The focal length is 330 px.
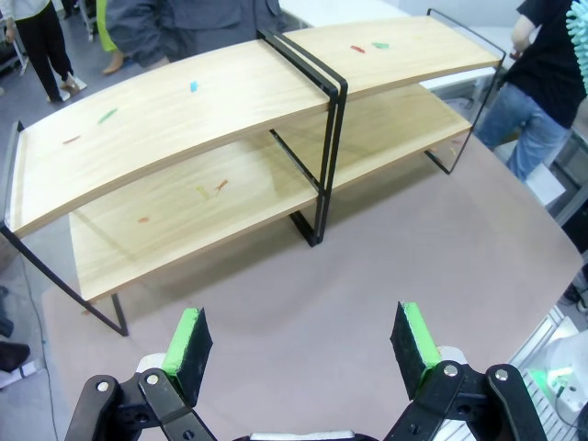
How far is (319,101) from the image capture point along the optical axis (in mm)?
373

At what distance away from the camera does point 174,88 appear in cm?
39.0

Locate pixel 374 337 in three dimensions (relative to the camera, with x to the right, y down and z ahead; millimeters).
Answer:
(144, 201, 563)

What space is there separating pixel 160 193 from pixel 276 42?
304 mm

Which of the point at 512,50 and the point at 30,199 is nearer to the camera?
the point at 30,199

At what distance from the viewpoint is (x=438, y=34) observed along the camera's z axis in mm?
521

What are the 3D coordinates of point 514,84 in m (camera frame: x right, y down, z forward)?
(0.733, -0.471, 0.868)

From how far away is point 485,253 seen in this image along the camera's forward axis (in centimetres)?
65.8

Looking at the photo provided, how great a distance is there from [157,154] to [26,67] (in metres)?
3.990

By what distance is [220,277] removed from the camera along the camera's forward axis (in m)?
0.620

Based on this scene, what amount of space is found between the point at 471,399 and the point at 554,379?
87.4 cm

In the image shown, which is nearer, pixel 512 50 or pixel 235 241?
pixel 235 241

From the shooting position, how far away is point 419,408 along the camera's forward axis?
0.074m

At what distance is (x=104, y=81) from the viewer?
218.5 cm

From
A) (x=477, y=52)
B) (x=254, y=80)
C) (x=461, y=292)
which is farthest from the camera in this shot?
(x=461, y=292)

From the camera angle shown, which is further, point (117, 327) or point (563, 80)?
point (563, 80)

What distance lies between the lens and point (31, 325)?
124.6 centimetres

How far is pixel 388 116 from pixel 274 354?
0.512 m

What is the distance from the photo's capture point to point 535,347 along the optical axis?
65.8cm

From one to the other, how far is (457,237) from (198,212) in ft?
1.772

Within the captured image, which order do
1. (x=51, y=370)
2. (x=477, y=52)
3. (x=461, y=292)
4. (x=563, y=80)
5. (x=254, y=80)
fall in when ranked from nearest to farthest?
1. (x=254, y=80)
2. (x=477, y=52)
3. (x=461, y=292)
4. (x=563, y=80)
5. (x=51, y=370)

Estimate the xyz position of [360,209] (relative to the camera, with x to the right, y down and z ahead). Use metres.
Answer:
(0.144, -0.034, 0.711)

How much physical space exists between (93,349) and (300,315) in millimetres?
409
